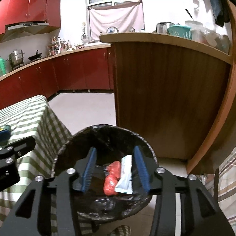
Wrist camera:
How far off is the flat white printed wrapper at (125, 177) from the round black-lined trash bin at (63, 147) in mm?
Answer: about 168 millimeters
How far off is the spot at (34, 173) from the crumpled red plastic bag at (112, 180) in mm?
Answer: about 183 millimeters
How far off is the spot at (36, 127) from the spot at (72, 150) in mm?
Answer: about 110 millimeters
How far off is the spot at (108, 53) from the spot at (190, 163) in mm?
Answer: about 1580 millimeters
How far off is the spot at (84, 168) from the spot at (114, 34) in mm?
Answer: about 438 millimeters
